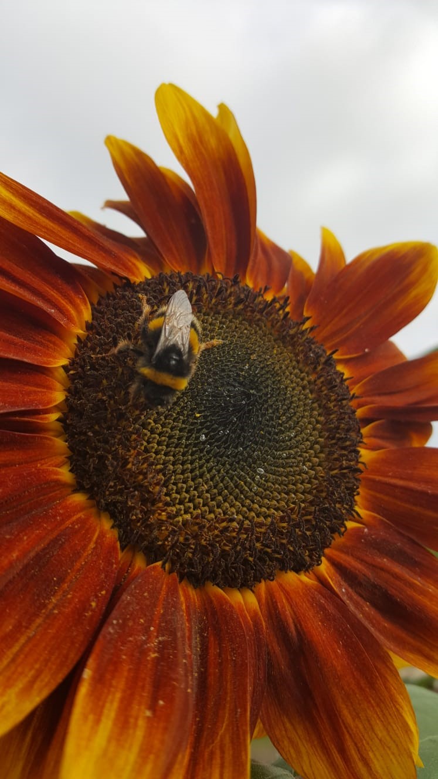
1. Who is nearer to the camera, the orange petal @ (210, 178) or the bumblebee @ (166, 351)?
The nearer one is the bumblebee.
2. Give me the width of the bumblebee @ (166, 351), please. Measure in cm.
The bumblebee @ (166, 351): about 1.1 centimetres.
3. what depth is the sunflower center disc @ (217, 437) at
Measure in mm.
Around 168 millimetres.
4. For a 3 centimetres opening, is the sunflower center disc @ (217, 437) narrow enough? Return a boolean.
false
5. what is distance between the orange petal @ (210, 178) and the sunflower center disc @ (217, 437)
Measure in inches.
About 2.0 inches, straight-line.
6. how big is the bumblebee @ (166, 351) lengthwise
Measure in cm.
It measures roughly 1.8 centimetres.
